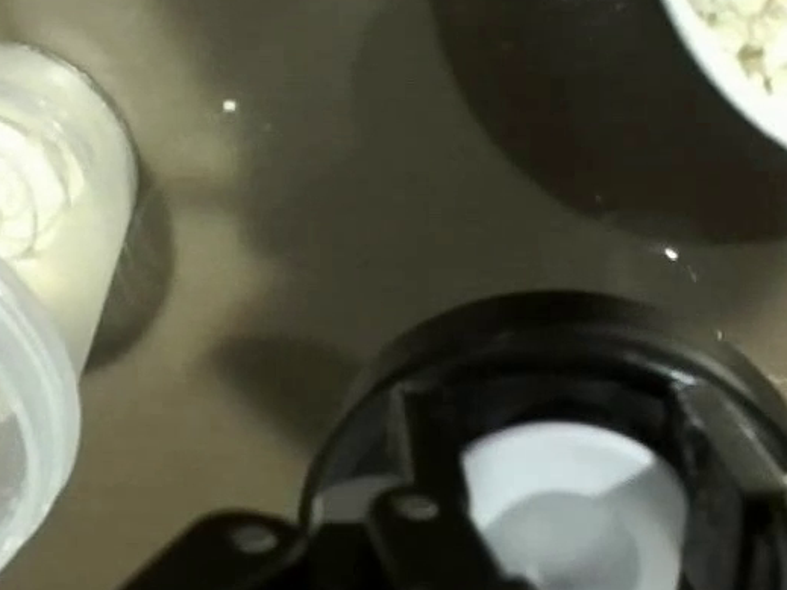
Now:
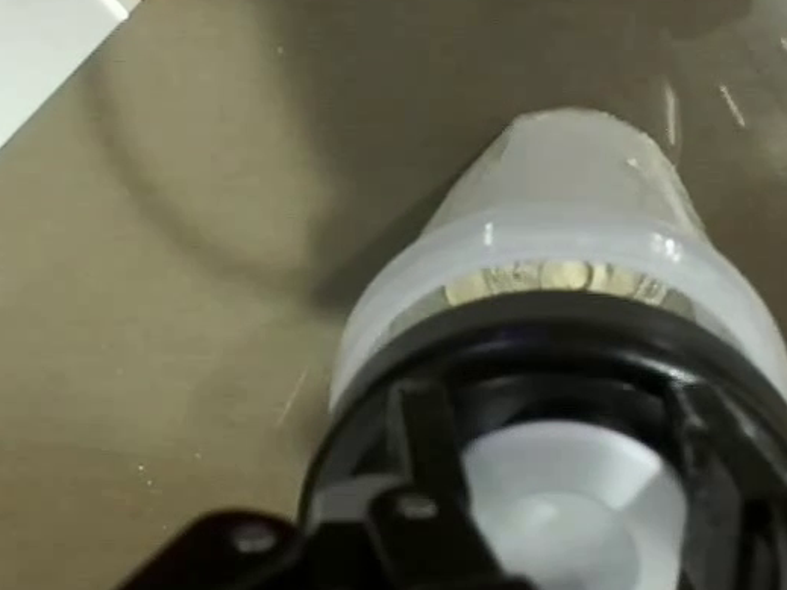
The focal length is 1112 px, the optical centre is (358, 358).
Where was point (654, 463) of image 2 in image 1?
moved
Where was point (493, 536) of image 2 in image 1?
moved
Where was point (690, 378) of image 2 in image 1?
on the gripper
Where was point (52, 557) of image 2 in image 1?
out of view
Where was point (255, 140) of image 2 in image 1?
out of view
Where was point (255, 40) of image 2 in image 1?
out of view
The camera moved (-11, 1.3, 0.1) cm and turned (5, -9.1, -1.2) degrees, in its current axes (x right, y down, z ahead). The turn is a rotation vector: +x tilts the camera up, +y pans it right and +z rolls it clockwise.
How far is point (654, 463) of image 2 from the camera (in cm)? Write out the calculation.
In image 1: it moved, so can't triangulate
Depth ≈ 17.0 cm
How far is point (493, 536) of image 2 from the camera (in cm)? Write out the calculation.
In image 1: it moved, so can't triangulate
Depth ≈ 17.5 cm
